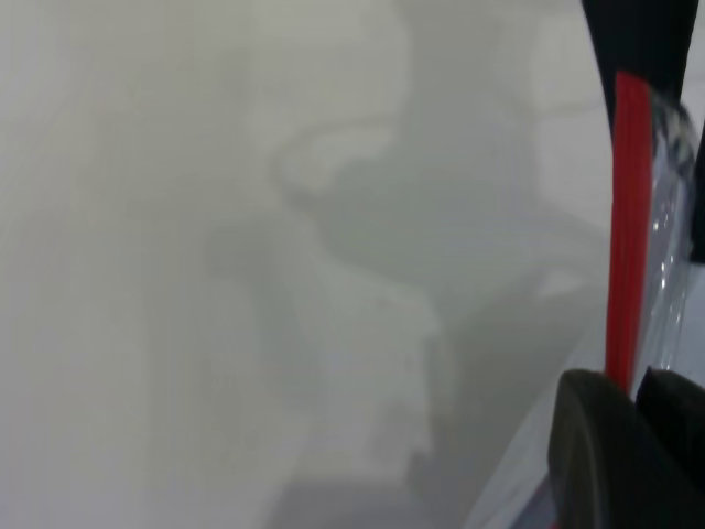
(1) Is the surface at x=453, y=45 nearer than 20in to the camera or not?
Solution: Yes
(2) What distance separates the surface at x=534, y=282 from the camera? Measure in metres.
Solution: 0.30m
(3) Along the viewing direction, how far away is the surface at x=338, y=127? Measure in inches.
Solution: 12in
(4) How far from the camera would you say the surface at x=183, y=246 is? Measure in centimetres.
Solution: 30cm
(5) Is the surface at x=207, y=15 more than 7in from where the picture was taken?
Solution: Yes
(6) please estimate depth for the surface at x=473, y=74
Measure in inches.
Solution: 12in
